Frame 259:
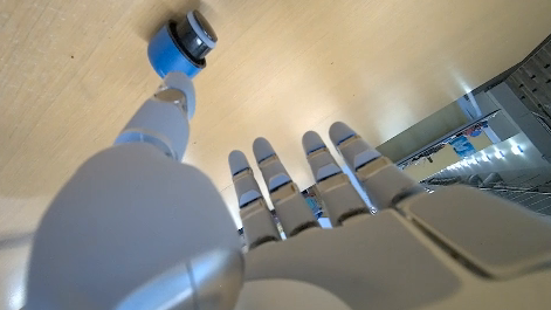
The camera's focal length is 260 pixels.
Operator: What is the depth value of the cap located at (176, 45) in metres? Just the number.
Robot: 0.194
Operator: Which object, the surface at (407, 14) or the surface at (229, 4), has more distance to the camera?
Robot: surface at (407, 14)
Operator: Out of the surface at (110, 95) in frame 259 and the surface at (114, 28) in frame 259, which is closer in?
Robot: surface at (114, 28) in frame 259
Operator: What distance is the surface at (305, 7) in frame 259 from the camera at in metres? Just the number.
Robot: 0.287
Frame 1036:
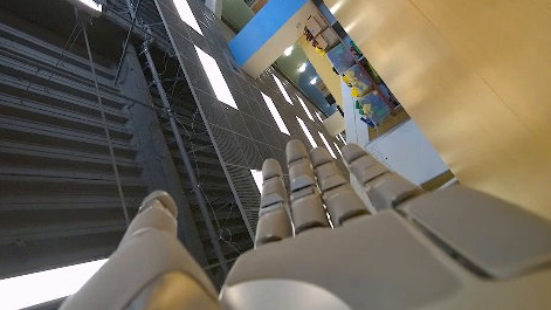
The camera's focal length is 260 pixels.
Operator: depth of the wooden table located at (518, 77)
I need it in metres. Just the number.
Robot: 0.403
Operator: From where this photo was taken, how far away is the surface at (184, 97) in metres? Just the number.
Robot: 3.786
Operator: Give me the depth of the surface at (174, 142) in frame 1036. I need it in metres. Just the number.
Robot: 3.298
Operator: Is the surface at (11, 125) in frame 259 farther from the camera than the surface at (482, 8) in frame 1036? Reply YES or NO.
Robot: NO
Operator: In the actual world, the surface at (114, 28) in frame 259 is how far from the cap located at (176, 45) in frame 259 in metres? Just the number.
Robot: 0.051
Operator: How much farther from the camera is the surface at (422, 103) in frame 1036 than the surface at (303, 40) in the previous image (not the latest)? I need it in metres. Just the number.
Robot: 0.552
